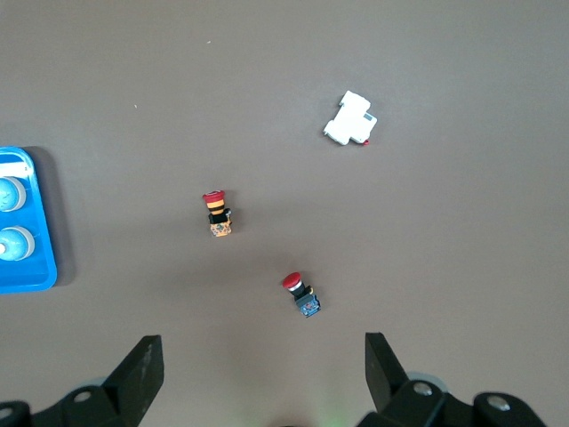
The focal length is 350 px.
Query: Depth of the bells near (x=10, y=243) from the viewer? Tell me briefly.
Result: The estimated depth of the bells near (x=10, y=243) from the camera is 24.0 inches.
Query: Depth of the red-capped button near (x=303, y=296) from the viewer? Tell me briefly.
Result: The estimated depth of the red-capped button near (x=303, y=296) from the camera is 24.3 inches.
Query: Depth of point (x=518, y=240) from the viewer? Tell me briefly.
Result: The estimated depth of point (x=518, y=240) from the camera is 24.1 inches.
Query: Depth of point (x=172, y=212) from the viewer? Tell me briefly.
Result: The estimated depth of point (x=172, y=212) from the camera is 24.7 inches.
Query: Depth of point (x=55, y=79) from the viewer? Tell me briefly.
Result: The estimated depth of point (x=55, y=79) from the camera is 23.4 inches.
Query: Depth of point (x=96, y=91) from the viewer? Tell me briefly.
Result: The estimated depth of point (x=96, y=91) from the camera is 23.4 inches.
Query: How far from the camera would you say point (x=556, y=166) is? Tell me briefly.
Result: Point (x=556, y=166) lies at roughly 23.1 inches from the camera.
